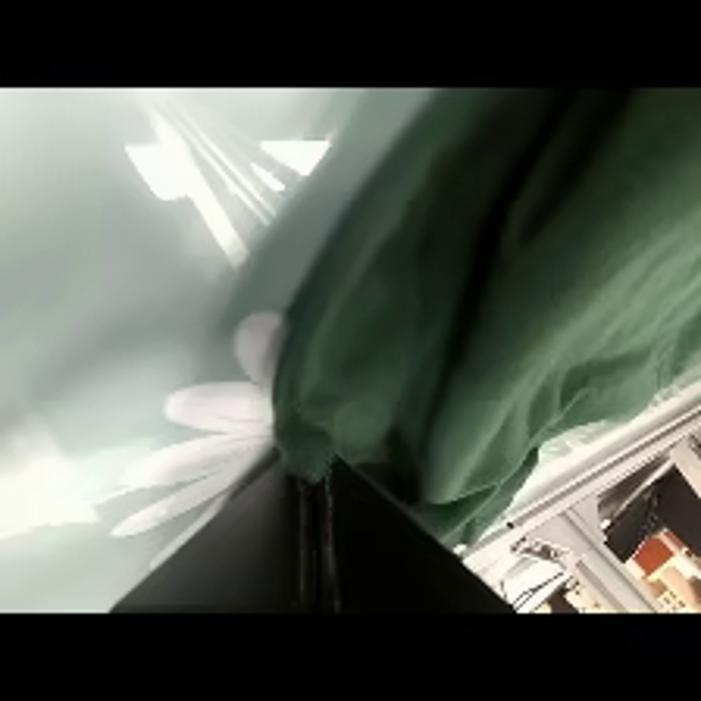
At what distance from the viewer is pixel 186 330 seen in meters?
0.134

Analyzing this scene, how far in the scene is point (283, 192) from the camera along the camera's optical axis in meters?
0.121

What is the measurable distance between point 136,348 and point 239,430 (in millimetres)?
47

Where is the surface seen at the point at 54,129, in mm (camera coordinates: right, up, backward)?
(-32, 28, -90)

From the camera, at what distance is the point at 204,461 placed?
0.564 feet

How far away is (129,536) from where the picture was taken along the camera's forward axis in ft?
0.581

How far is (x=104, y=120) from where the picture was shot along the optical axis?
0.093 m

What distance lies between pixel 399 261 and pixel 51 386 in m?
0.070

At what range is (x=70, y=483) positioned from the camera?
147 mm

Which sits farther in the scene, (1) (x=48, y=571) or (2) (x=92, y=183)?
(1) (x=48, y=571)

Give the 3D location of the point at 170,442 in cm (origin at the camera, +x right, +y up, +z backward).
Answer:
(-3.3, -1.7, -15.8)

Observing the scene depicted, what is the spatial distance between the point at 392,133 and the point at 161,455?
8.2 cm

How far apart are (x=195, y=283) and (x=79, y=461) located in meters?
0.044

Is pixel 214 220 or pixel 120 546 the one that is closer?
pixel 214 220

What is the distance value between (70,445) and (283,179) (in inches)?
2.47

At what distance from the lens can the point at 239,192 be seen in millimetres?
116

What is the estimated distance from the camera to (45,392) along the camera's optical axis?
0.124 meters

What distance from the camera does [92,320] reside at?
11.8cm

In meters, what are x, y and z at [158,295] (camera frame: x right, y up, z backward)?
(-0.028, 0.011, -0.123)

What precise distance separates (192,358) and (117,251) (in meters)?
0.035
